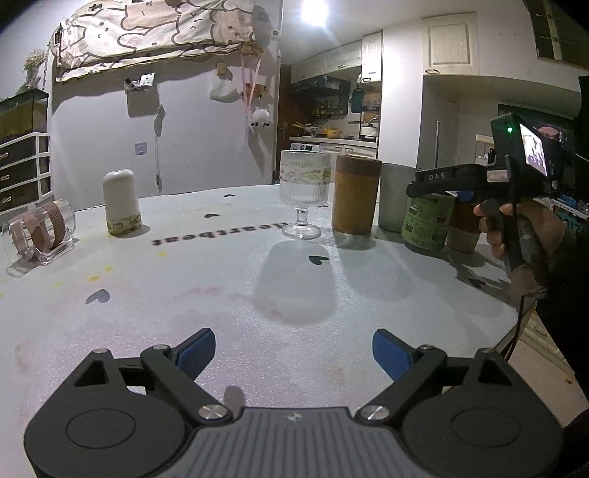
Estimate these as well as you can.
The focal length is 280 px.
How far into the scene is the brown tumbler near (356,173), counting from the camera, in millimetres? No need to be exact. Format: JSON
Answer:
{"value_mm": 376}
Width across the brown tumbler near (356,173), please. Report lengths in millimetres. No need to be exact. Format: JSON
Answer:
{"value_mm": 65}
For this image, determine the depth of the white cup near (395,176). Report lengths in millimetres. No need to be exact. Format: JSON
Answer:
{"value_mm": 403}
From the camera, how far is the green can, in millimetres? No need to be exact. Format: JSON
Answer:
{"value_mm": 334}
